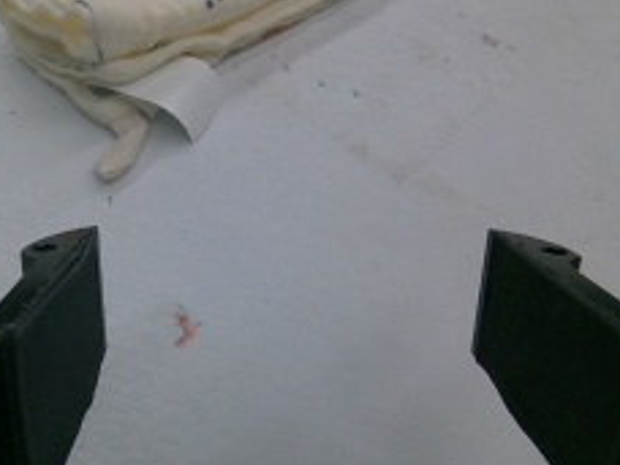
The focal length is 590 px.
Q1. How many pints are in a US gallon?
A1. Eight pints

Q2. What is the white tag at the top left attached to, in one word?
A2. Cloth

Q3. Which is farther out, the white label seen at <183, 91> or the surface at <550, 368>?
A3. The white label seen at <183, 91>.

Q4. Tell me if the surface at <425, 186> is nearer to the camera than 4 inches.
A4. No.

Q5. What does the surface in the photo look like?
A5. A white, slightly stained flat surface

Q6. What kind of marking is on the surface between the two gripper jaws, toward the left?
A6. A small reddish-orange squiggle

